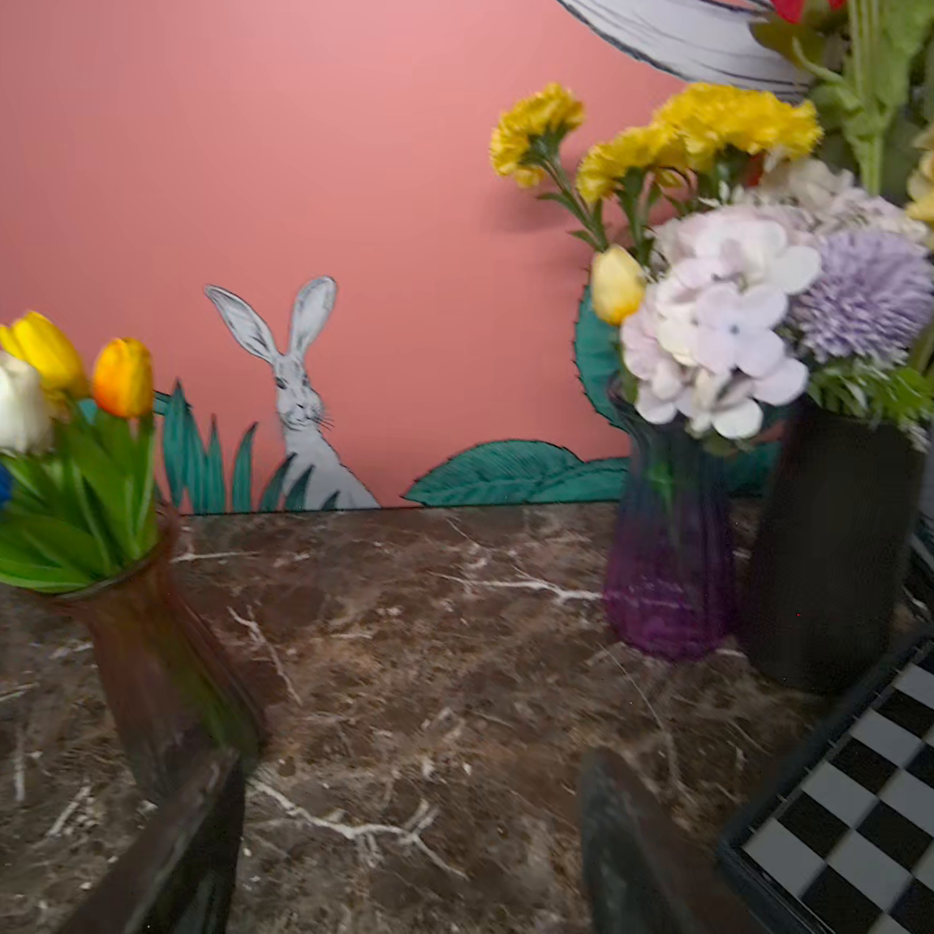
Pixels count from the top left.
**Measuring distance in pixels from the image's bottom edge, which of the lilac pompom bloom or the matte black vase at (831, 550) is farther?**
the lilac pompom bloom

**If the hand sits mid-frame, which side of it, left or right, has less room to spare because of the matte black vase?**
right

